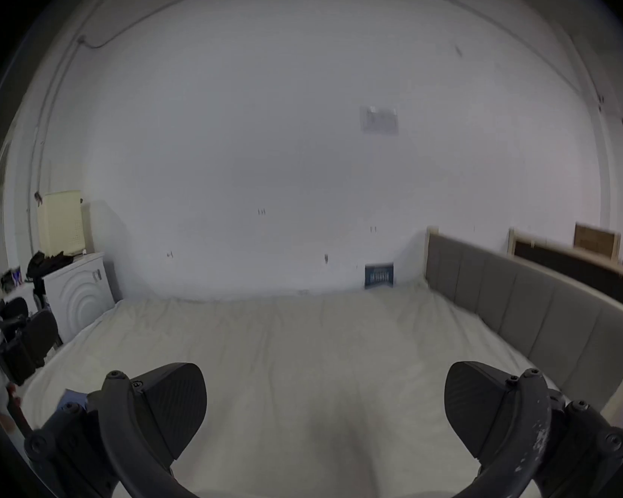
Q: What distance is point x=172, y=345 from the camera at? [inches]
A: 26.6 in from the camera.
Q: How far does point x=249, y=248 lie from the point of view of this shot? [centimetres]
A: Its depth is about 118.1 cm.
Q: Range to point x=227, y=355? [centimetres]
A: Roughly 64.0 cm.
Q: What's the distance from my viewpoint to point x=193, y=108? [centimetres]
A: That's 100.3 cm.
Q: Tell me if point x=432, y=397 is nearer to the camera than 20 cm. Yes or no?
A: No
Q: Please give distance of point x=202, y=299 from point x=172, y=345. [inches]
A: Roughly 22.9 in.
